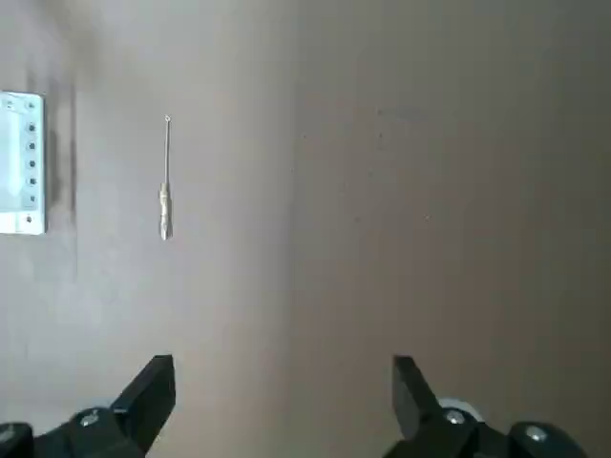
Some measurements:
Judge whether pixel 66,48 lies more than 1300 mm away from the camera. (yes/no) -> No.
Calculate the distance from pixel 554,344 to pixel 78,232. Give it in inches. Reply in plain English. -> The Euclidean distance from pixel 554,344 to pixel 78,232 measures 32.1 in.
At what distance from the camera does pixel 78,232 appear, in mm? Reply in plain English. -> The estimated depth of pixel 78,232 from the camera is 600 mm.
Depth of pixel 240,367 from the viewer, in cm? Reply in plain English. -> Pixel 240,367 lies at roughly 62.9 cm from the camera.
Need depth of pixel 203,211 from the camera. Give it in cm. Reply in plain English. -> In this image, the depth of pixel 203,211 is roughly 59.5 cm.
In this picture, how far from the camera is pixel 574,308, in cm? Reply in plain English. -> From the lens, pixel 574,308 is about 61.4 cm away.
